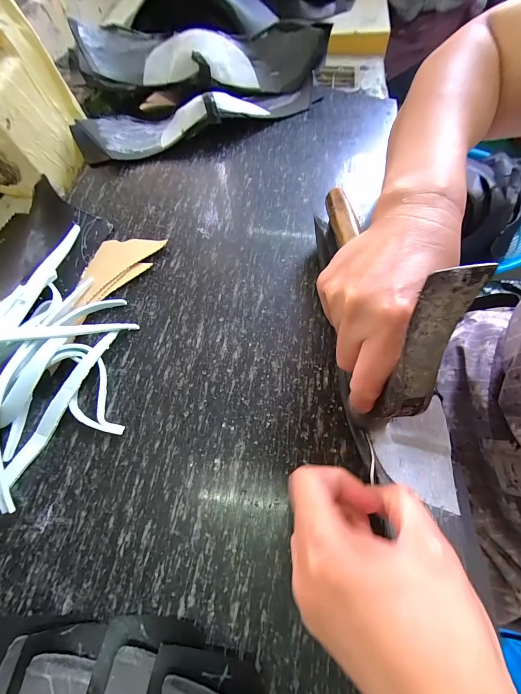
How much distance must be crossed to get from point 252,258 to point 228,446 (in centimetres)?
18.8

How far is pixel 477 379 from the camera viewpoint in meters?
0.319

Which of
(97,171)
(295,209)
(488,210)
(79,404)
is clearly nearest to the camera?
(79,404)

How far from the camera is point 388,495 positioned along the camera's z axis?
0.507 feet

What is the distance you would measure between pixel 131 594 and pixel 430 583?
183 millimetres

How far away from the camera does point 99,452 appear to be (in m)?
0.227

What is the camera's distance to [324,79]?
0.501 metres

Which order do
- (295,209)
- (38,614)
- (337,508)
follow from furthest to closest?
(295,209), (38,614), (337,508)

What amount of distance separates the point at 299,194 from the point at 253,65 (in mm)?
260

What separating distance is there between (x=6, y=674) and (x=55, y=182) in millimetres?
461

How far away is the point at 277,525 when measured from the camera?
20.2 centimetres

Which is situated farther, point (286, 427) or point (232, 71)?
point (232, 71)

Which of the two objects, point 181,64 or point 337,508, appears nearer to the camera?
point 337,508

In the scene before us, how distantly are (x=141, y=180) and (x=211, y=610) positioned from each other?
0.434 meters

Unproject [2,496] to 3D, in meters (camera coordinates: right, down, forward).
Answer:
(-0.187, 0.109, 0.209)

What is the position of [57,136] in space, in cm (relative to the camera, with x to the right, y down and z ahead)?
(-25.4, -26.4, 36.1)

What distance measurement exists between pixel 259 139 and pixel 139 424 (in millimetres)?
397

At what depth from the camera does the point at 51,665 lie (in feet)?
0.541

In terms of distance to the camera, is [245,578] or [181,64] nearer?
[245,578]

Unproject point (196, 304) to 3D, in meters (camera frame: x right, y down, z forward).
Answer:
(-0.063, -0.042, 0.281)

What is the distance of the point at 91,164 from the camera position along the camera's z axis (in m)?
0.380

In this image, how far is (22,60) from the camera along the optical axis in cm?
30.7

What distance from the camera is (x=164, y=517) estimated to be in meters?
0.207
